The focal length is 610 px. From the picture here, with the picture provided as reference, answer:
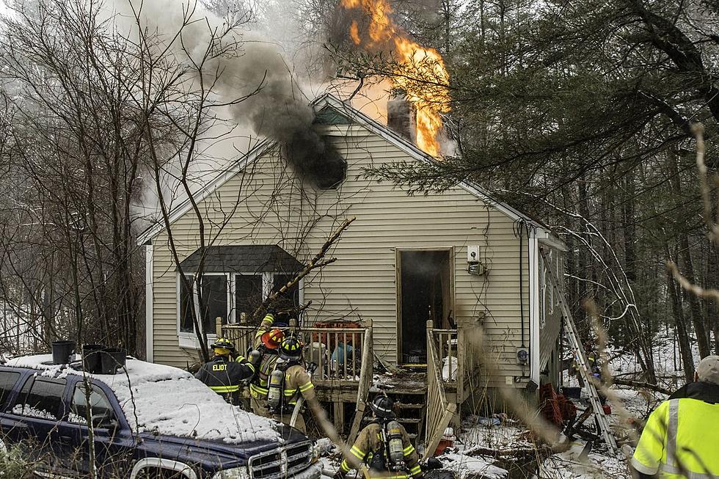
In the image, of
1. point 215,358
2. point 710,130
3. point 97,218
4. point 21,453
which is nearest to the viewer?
point 21,453

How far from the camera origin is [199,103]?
10406 mm

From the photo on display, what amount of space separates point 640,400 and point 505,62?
9869 millimetres

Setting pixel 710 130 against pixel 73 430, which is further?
pixel 710 130

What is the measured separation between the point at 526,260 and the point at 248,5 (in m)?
20.9

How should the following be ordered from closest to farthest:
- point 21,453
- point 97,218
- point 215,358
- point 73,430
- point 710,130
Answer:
point 21,453 < point 73,430 < point 215,358 < point 710,130 < point 97,218

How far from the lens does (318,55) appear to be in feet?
81.4

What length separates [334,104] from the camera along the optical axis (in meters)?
13.0

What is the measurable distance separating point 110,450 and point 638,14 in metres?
8.80

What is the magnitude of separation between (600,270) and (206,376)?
2162cm

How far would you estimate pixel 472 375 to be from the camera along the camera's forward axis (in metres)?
11.4

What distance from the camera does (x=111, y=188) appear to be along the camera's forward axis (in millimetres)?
10359

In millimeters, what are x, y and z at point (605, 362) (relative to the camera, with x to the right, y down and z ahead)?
(793, 395, 1959)

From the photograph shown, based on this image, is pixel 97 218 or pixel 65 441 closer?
pixel 65 441

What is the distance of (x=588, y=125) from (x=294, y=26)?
21.3 metres

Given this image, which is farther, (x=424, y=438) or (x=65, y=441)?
(x=424, y=438)

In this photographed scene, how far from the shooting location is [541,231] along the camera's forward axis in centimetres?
1170

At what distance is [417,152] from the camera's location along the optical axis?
40.9 feet

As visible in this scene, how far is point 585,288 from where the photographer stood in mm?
28922

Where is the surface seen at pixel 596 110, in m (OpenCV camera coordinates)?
(3.59, -1.96, 9.23)

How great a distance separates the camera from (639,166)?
47.1ft

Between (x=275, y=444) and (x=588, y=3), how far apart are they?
298 inches

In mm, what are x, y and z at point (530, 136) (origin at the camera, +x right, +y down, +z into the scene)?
(2941, -1783, 10484)
